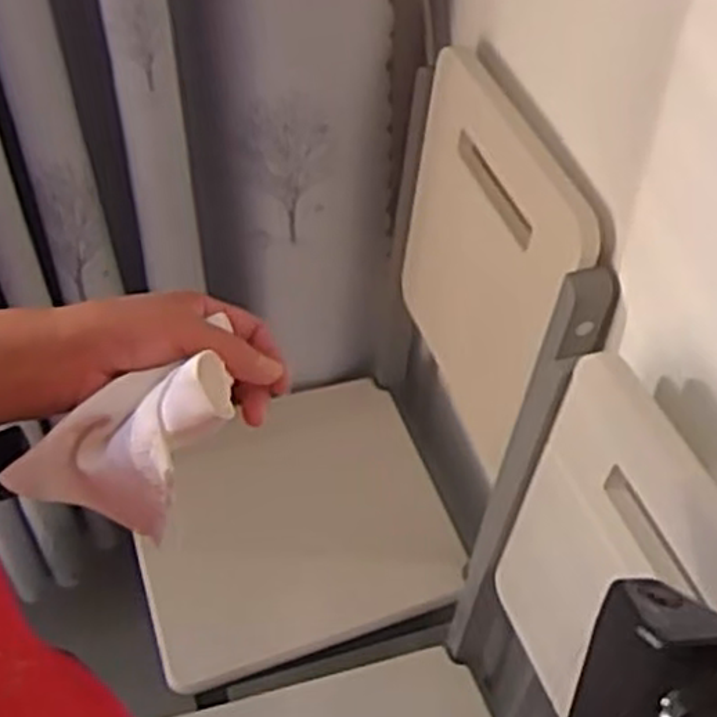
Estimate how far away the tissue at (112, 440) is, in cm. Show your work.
Endpoints: (210, 351), (109, 519)
Physical size ≈ 9.6 cm
Size in the image = √((210 − 109)² + (519 − 351)²) = 196 px
Focal length ≈ 960 px
Distance = focal length × physical size ÷ size in the image = 960 × 9.6 ÷ 196 = 47.0 cm
